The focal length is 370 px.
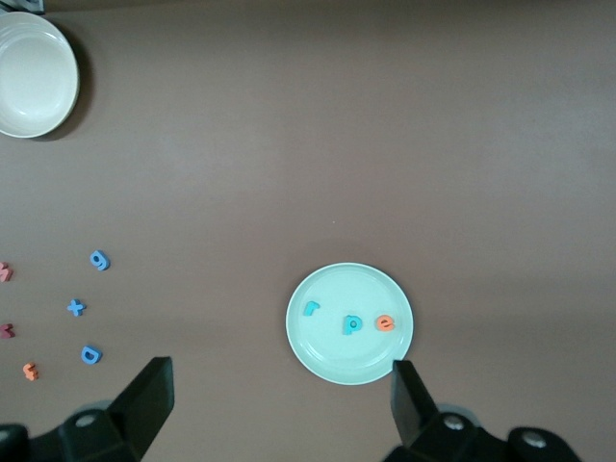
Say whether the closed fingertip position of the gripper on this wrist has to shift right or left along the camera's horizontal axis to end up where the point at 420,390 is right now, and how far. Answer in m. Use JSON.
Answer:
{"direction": "right", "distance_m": 0.047}

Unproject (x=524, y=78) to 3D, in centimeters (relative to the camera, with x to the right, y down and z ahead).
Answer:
(31.2, -22.5, 53.8)

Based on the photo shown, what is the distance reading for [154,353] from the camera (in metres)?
0.654

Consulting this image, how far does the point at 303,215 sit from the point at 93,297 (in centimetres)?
40.5

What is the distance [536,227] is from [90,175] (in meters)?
0.726

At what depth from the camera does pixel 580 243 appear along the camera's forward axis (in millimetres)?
551

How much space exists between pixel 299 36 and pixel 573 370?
2.189 ft

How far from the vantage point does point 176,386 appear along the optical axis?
65.5cm

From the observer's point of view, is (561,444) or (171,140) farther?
(171,140)

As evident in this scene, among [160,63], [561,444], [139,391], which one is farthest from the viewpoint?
[160,63]

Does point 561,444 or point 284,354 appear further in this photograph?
point 284,354

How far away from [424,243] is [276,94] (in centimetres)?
32.8

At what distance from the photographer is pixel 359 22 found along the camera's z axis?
1.828 ft

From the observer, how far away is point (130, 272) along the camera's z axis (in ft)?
2.108

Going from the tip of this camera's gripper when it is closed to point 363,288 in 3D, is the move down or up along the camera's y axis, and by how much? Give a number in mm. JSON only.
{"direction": "down", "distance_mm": 29}

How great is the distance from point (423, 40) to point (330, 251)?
1.139 feet

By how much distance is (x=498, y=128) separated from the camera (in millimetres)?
549

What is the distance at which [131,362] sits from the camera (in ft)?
2.168

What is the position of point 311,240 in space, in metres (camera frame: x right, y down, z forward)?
(0.002, 0.012, 0.599)

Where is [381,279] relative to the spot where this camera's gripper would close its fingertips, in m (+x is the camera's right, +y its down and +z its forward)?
(0.122, 0.014, 0.417)

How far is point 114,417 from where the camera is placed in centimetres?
11.2

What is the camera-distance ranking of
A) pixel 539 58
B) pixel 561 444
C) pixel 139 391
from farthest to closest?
pixel 539 58 > pixel 139 391 > pixel 561 444

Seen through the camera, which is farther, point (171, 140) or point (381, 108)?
point (171, 140)

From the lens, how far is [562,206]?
1.802ft

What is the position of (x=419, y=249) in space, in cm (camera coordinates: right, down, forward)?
(17.0, 2.7, 58.1)

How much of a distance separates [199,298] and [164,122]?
29.9cm

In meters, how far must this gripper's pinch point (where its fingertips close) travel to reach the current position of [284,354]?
0.485
